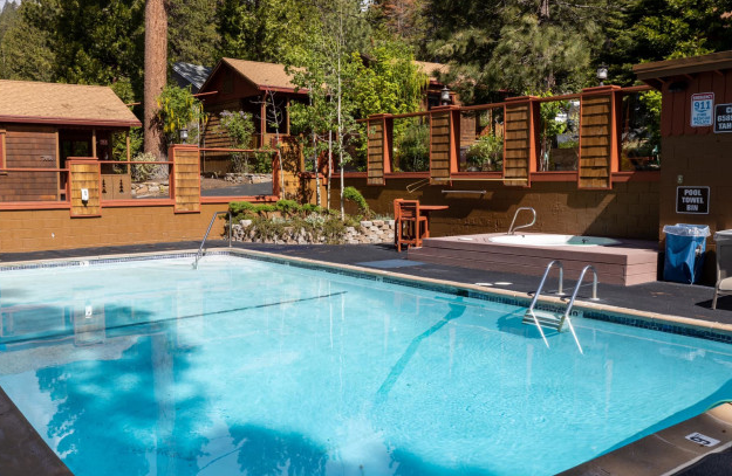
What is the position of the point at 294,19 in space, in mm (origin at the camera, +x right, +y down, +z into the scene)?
(-3606, -11016, 32396)

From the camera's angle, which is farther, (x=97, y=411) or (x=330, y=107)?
(x=330, y=107)

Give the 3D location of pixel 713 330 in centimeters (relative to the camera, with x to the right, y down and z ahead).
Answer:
(317, 84, 605)

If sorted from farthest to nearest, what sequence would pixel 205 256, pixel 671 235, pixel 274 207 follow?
pixel 274 207
pixel 205 256
pixel 671 235

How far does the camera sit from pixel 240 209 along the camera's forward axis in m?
14.6

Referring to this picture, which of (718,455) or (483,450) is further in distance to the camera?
(483,450)

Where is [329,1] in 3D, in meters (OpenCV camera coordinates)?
(-2.20, -14.20, 38.74)

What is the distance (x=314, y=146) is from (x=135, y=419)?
11.4 meters

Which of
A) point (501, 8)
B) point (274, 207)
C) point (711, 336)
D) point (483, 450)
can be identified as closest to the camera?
point (483, 450)

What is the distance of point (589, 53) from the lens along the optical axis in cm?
1856

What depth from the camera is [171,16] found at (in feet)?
122

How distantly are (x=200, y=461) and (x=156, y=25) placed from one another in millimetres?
20755

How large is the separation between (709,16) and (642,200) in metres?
10.3

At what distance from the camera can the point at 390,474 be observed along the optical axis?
12.9 feet

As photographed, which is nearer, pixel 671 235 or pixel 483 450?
pixel 483 450

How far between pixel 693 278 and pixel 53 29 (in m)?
30.5

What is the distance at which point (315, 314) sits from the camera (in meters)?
8.07

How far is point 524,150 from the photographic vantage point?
11.6 metres

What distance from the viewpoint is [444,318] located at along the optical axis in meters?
7.66

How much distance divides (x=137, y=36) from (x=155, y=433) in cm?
2787

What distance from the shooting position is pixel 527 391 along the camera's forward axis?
540 centimetres

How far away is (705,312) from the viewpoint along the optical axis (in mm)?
6749

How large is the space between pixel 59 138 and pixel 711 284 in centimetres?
1719
